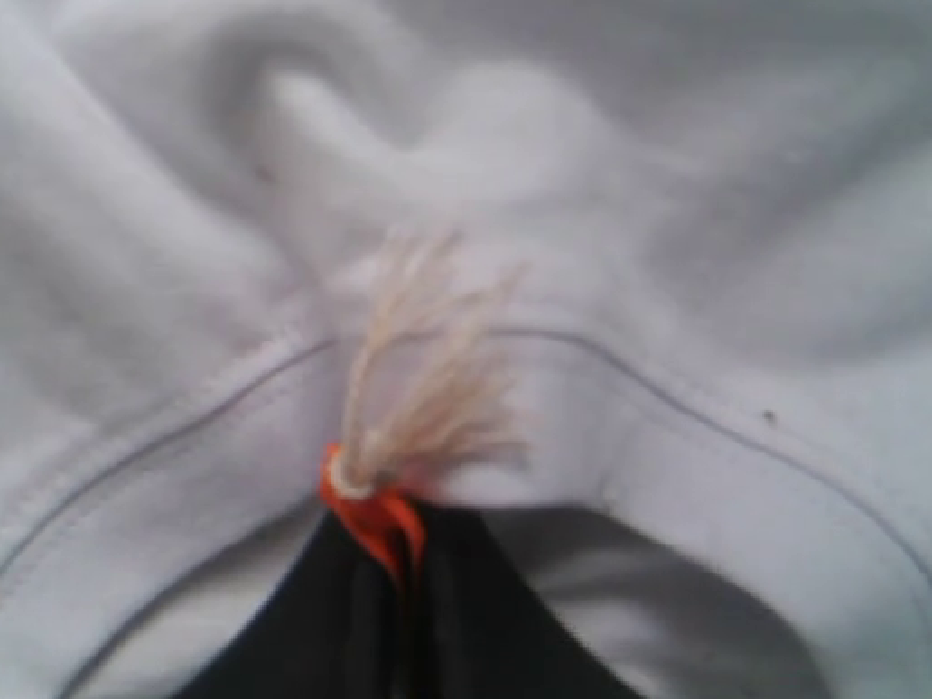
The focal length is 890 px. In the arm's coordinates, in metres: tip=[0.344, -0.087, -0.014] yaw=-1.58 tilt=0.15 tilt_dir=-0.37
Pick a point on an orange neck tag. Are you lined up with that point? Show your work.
Orange neck tag: at (372, 517)
Going straight down, the gripper lands at: (404, 517)
Error right in the picture: about -0.005 m
Error up in the picture: about 0.011 m
Picture right, in the arm's axes = (cos(yaw), sin(yaw)) = (cos(-1.58), sin(-1.58)) = (-0.009, -1.000)
Picture up, in the arm's axes = (-sin(yaw), cos(yaw)) = (1.000, -0.009)
Move = error right * picture right + error up * picture up = -0.005 * (-0.009, -1.000) + 0.011 * (1.000, -0.009) = (0.011, 0.005) m
Target = tip + move = (0.344, -0.087) + (0.011, 0.005) = (0.355, -0.082) m
Length of the move = sqrt(0.011^2 + 0.005^2) = 0.012 m
Lined up (within 0.02 m)? 0.012 < 0.02, so yes
